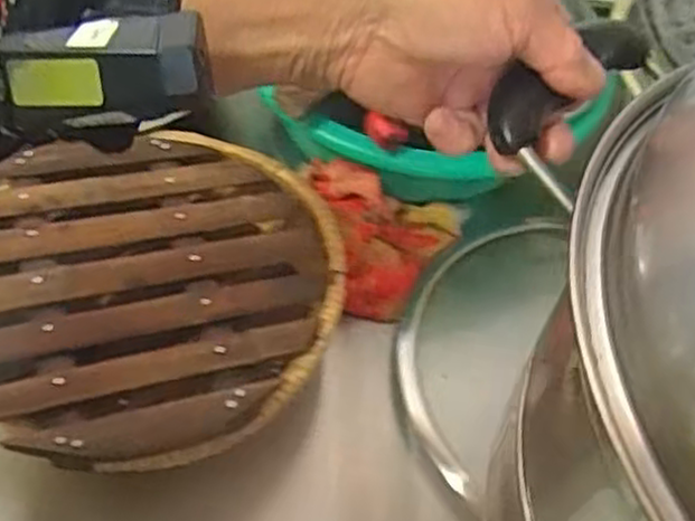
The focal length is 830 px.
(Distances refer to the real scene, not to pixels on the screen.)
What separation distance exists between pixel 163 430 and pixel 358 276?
0.24m

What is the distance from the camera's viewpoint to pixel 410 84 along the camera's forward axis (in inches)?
13.19

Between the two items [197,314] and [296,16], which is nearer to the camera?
[296,16]

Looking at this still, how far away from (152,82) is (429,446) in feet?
1.47

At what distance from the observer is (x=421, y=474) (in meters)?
0.64

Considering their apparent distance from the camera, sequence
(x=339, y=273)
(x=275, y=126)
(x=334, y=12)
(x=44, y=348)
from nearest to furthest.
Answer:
1. (x=334, y=12)
2. (x=44, y=348)
3. (x=339, y=273)
4. (x=275, y=126)

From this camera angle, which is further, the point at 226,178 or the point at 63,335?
the point at 226,178

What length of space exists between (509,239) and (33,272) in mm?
418

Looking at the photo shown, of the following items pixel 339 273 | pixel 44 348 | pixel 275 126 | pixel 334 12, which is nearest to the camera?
pixel 334 12

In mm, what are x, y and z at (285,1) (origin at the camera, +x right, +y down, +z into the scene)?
(-23, -95, 303)

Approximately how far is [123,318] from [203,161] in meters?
0.16

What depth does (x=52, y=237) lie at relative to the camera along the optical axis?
581 mm

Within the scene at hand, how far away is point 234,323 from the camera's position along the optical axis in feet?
1.81

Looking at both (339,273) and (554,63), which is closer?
(554,63)

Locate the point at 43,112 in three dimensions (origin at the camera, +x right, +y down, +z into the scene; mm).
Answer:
(-105, -51, 284)

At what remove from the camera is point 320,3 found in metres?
0.30

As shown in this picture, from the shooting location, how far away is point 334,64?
32.0 centimetres

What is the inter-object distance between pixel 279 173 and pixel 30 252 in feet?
0.65

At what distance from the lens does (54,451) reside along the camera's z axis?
1.593 ft

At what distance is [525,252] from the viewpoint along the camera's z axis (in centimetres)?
74.7

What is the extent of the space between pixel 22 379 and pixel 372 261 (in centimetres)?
29.0

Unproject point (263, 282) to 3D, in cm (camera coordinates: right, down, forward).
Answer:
(-6.0, 1.6, 58.7)

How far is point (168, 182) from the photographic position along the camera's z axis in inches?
24.72
